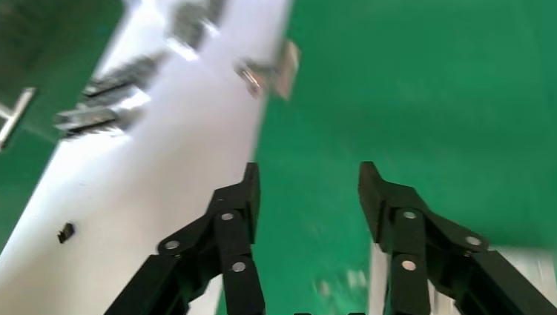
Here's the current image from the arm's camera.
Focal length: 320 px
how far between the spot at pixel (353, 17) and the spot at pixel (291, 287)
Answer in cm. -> 29.3 cm
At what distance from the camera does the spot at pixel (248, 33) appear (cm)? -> 59.0 cm
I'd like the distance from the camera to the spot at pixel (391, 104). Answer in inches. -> 11.6 in
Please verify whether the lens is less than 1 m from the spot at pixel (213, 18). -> yes
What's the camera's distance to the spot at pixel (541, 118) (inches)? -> 9.8 in
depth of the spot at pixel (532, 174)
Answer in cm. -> 23.0 cm
